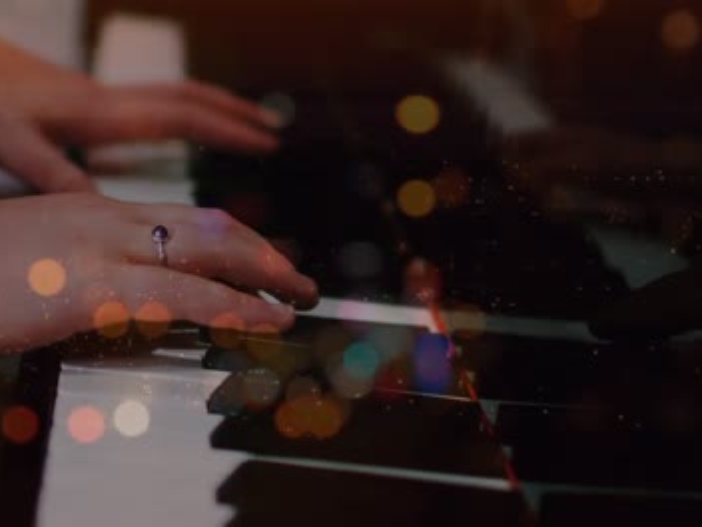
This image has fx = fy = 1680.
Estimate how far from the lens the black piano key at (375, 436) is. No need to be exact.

21 inches, roughly.

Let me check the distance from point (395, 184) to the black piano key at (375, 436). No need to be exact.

Straight line: 6 inches.

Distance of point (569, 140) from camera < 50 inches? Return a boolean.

true

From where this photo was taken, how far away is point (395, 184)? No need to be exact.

The camera is 26 inches from point (395, 184).

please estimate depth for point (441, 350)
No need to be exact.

Close to 23 inches.

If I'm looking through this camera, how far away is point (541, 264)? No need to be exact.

About 24 inches.

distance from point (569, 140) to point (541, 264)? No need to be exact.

Close to 2 inches.

